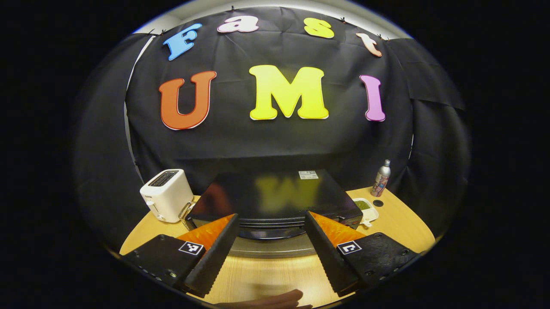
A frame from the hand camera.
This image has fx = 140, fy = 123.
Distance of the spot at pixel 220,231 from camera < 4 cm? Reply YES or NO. NO
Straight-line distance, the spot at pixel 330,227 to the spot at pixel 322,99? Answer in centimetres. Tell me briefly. Just about 54.1 cm.
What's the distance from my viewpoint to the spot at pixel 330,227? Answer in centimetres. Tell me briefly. Estimated at 9.9 cm.
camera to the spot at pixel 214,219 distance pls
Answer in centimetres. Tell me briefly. The depth is 18.1 cm.
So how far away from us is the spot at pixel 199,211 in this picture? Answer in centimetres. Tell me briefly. 19.7 cm from the camera.
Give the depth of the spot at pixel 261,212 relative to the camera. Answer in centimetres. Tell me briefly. Maybe 20.5 cm.
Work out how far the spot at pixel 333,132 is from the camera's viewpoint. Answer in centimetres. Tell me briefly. I'd say 53.0 cm.
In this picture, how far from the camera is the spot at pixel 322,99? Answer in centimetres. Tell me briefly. Depth: 49.3 cm.
